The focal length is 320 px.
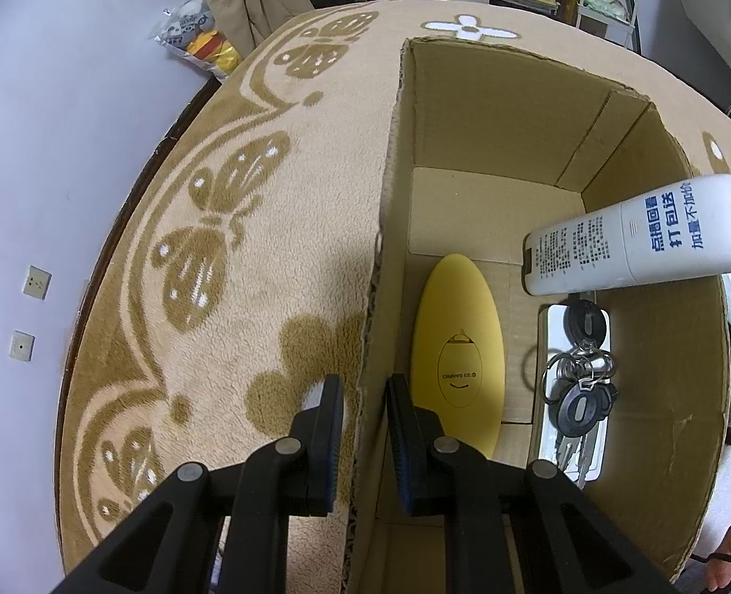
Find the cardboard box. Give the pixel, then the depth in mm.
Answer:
(492, 118), 156 mm

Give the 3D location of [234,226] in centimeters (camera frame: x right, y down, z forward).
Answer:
(-11.0, -5.9, 25.0)

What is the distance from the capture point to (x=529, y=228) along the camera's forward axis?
0.640 ft

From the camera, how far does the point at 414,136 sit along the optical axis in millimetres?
181

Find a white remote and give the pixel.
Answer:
[643, 238]

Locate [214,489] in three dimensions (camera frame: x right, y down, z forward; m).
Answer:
(-0.038, 0.048, 0.064)

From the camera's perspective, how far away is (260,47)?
0.374m

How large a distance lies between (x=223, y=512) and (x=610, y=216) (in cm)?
19.0

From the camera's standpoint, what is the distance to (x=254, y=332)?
21.6 centimetres

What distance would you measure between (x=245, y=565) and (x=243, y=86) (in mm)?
453

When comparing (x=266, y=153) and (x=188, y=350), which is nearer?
(x=188, y=350)

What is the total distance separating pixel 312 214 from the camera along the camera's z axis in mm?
233

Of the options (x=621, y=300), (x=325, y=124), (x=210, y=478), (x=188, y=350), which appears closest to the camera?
(x=210, y=478)

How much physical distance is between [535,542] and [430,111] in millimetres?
197

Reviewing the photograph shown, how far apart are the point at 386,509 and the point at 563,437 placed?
11.1 centimetres

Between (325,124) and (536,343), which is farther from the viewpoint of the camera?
(325,124)

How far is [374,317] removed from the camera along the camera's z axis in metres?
0.087

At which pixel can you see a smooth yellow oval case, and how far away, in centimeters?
[455,347], 17.6 centimeters

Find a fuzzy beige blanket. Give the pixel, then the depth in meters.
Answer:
(242, 285), 0.229 meters

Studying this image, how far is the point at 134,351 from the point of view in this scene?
0.788 ft

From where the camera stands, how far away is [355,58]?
11.28 inches
